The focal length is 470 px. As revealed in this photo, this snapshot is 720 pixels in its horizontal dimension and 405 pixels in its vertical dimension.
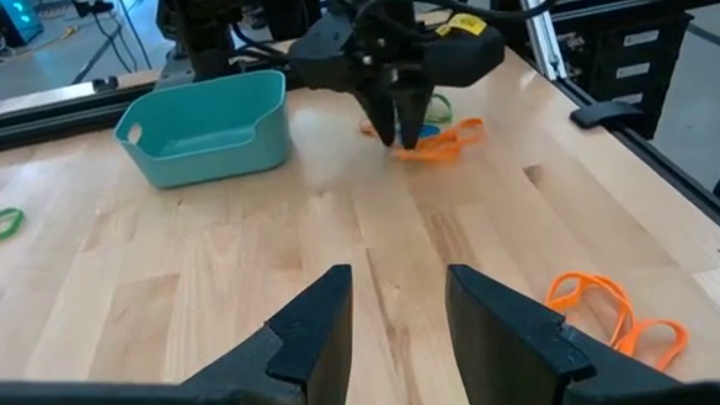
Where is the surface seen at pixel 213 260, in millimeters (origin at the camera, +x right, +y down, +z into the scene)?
(-112, 44, 357)

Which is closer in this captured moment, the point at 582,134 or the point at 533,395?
the point at 533,395

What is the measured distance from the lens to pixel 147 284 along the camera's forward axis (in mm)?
345

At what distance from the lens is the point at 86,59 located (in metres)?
3.513

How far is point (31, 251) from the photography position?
1.308 ft

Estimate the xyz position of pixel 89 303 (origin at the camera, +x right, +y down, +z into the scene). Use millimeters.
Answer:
(-197, 74, 339)

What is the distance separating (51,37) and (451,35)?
473.8cm

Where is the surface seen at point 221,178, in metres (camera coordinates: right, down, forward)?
(-0.129, -0.022, 0.441)

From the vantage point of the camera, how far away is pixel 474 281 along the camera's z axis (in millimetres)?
95

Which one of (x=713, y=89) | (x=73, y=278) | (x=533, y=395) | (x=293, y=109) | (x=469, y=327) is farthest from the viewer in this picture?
(x=713, y=89)

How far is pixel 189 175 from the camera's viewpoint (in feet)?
1.409

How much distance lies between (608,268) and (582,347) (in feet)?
0.856

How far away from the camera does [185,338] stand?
301 mm

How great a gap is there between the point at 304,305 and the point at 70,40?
15.790 feet

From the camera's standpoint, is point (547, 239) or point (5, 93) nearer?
point (547, 239)

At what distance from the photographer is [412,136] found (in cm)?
40.6

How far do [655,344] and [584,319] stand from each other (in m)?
0.036

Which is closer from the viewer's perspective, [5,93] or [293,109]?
[293,109]

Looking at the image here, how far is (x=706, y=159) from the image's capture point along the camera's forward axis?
155.7 centimetres

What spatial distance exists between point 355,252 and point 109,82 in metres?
0.512

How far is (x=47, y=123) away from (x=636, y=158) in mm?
633

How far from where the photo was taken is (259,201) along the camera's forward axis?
0.405m

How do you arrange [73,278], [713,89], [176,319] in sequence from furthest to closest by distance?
[713,89] > [73,278] > [176,319]
